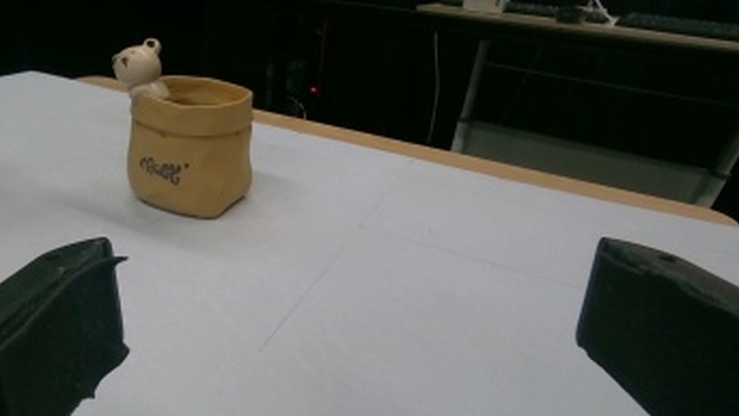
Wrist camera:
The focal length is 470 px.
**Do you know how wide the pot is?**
Approximately 7.6cm.

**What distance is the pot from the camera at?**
Approximately 28.5cm.

